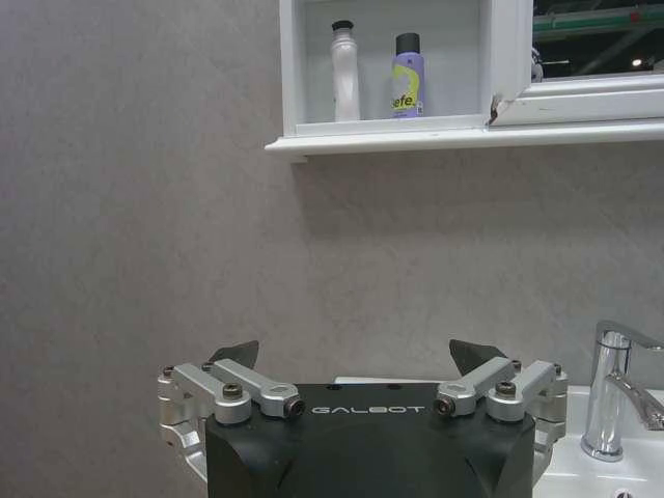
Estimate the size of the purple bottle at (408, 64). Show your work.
Physical span ~ 10.8 cm
Endpoints: (408, 33), (408, 116)
Span in the image = 116 - 33 = 83 px
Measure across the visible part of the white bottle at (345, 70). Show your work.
Physical span ~ 13.6 cm
Endpoints: (342, 20), (348, 120)
Span in the image = sqrt((348 - 342)**2 + (120 - 20)**2) = 100 px
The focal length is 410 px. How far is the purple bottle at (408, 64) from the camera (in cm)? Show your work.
Distance from the camera = focal length * physical span / span in the image = 410 * 10.8 / 83 = 53.3 cm
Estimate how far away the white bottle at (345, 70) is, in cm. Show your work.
Distance from the camera = focal length * physical span / span in the image = 410 * 13.6 / 100 = 55.8 cm
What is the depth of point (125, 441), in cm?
75.8
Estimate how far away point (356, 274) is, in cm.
67.4
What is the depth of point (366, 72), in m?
0.65
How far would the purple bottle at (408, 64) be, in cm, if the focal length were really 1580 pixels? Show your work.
Distance from the camera = focal length * physical span / span in the image = 1580 * 10.8 / 83 = 205.6 cm
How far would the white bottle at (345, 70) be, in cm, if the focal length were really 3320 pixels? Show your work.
Distance from the camera = focal length * physical span / span in the image = 3320 * 13.6 / 100 = 451.5 cm
